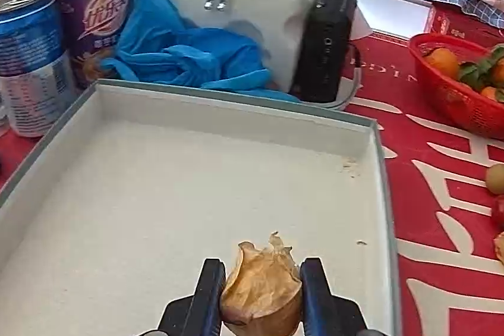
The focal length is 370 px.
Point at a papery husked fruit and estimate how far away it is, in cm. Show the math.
Location: (264, 297)
Opposite edges: (223, 292), (301, 288)
Apparent span = sqrt((301 - 223)^2 + (292 - 288)^2) = 78 px
True span ≈ 2.3 cm
Distance = focal length * true span / apparent span = 370 * 2.3 / 78 = 10.9 cm
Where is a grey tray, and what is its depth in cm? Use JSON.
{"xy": [375, 154], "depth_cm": 22.5}
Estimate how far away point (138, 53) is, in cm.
26.4
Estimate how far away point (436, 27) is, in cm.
125.6
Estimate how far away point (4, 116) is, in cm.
26.5
